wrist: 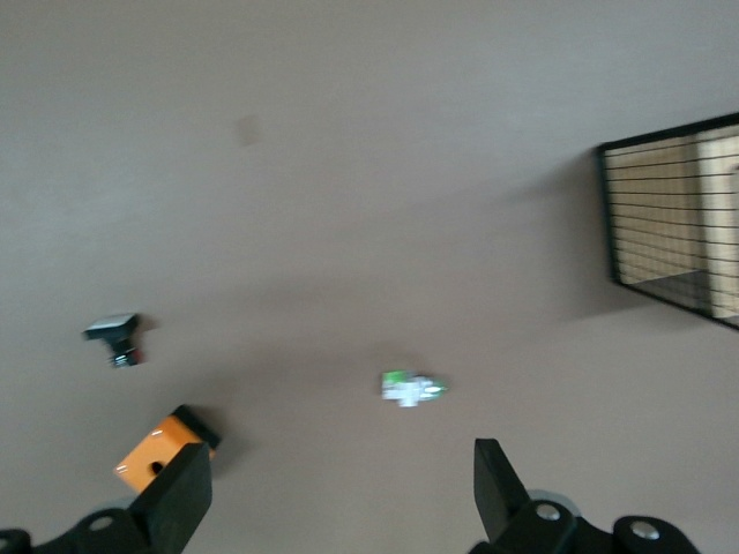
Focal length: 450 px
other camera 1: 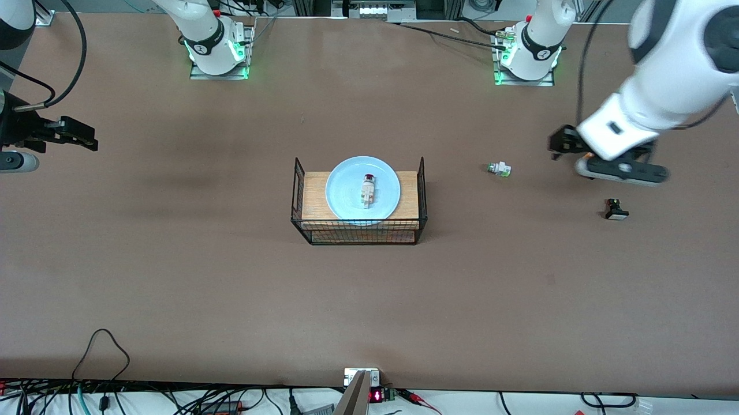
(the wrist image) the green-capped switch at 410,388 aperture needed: 4.1 cm
